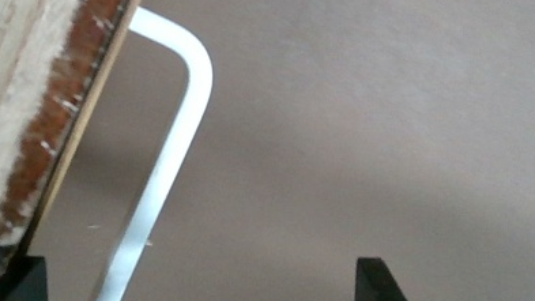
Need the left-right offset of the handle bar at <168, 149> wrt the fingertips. 2.7 centimetres left
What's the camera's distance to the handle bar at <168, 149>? 30.3 centimetres
